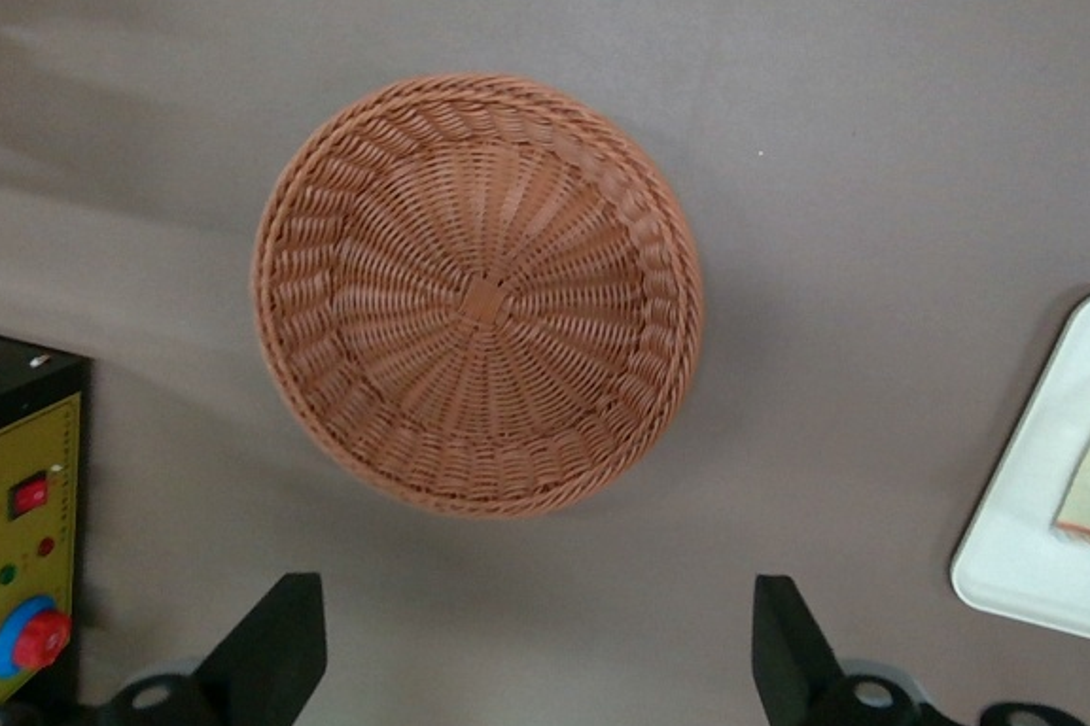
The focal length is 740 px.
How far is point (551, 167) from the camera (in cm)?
48.5
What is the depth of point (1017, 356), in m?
0.524
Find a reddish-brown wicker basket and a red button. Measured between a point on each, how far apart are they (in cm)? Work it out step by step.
Reddish-brown wicker basket: at (477, 290), depth ≈ 50.8 cm
Red button: at (44, 547), depth ≈ 54.3 cm
Difference across the image ≈ 37.9 cm
Depth difference = 54.3 - 50.8 = 3.5 cm
Total distance = √(difference across the image² + depth difference²) = √(37.9² + 3.5²) = 38.1 cm
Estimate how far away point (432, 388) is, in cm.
53.3
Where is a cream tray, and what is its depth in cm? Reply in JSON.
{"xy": [1049, 551], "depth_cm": 56.3}
